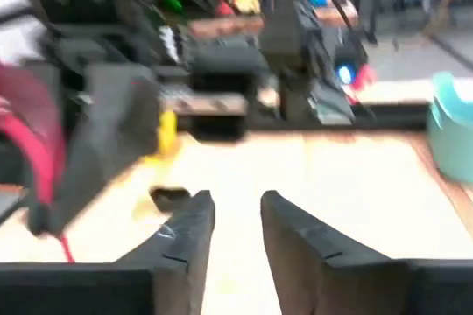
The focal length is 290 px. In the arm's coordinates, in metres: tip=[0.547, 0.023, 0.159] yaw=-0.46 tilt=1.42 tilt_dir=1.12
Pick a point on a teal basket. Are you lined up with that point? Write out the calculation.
Teal basket: at (465, 140)
Going straight down, the gripper lands: below the image
Gap right in the image ~ 0.235 m
Gap up in the image ~ 0.168 m
Image right, in the arm's axes = (cos(yaw), sin(yaw)) = (cos(-0.46), sin(-0.46)) = (0.896, -0.444)
Image up, in the arm's axes = (-sin(yaw), cos(yaw)) = (0.444, 0.896)
Move = gap right * image right + gap up * image up = 0.235 * (0.896, -0.444) + 0.168 * (0.444, 0.896) = (0.285, 0.046) m
Goal = tip + move = (0.547, 0.023) + (0.285, 0.046) = (0.832, 0.069) m
Length of the move = sqrt(0.285**2 + 0.046**2) = 0.289 m
Lined up (within 0.02 m)? 0.289 >= 0.02, so no
